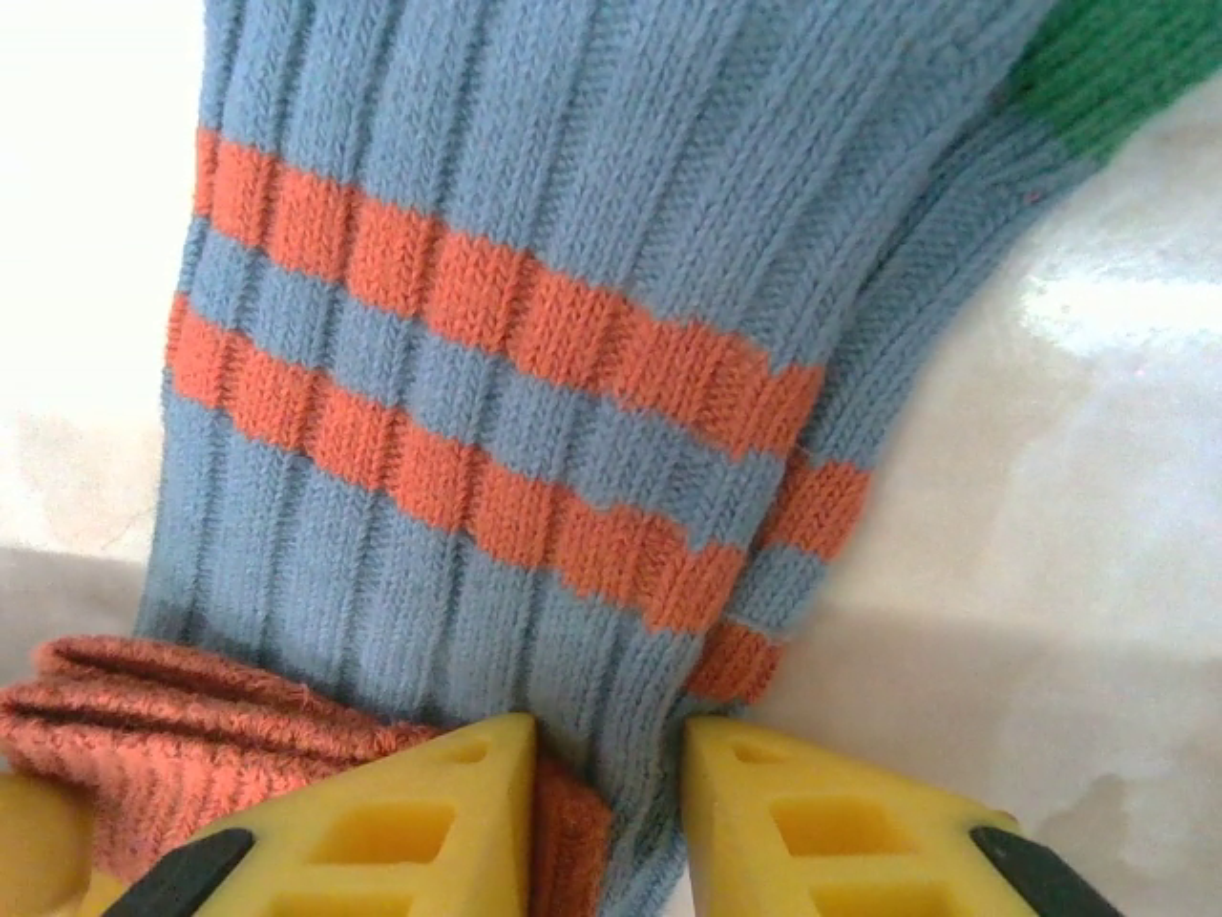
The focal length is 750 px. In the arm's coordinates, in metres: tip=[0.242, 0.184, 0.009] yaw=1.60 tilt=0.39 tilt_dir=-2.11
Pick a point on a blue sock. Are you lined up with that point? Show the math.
Blue sock: pixel (495, 325)
Spot straight below the gripper: (616, 750)
Offset right in the picture: about -0.010 m
Offset up in the picture: about 0.052 m
Picture right, in the arm's axes = (cos(yaw), sin(yaw)) = (cos(1.60), sin(1.60)) = (-0.029, 1.000)
Picture up, in the arm's axes = (-sin(yaw), cos(yaw)) = (-1.000, -0.029)
Move = offset right * picture right + offset up * picture up = -0.010 * (-0.029, 1.000) + 0.052 * (-1.000, -0.029) = (-0.052, -0.012) m
Target = tip + move = (0.242, 0.184) + (-0.052, -0.012) = (0.190, 0.172) m
Length of the move = sqrt((-0.052)^2 + (-0.012)^2) = 0.053 m
Lined up (within 0.02 m)? 0.053 >= 0.02, so no
